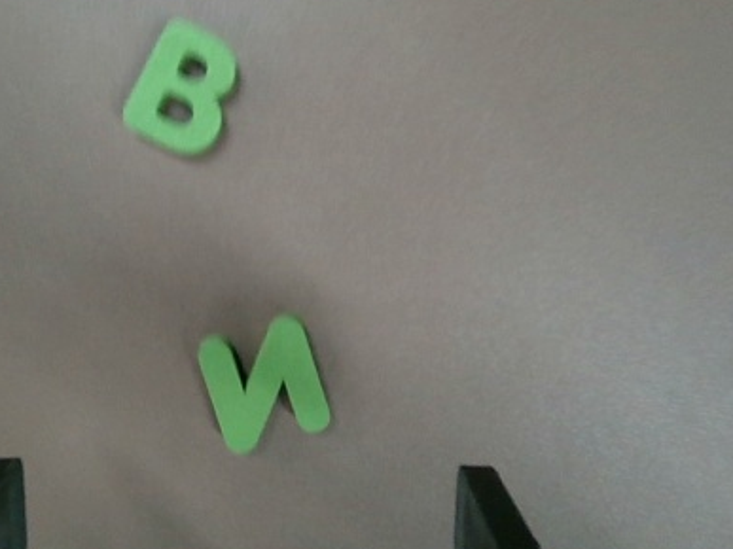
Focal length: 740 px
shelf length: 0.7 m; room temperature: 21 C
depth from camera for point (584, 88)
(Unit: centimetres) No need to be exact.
20 cm
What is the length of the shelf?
The shelf is 0.7 m long.
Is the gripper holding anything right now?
No, nothing visible.
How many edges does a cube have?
A cube has 12 edges.
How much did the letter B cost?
Can't tell from the photo.
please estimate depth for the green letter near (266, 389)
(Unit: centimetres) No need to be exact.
20 cm
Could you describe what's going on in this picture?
Two green letter shapes lie apart on a plain, greyish-brown surface. One is a B near the top left, and the other looks like an N or a backwards N below it. Dark gripper fingertips show at the bottom edge.
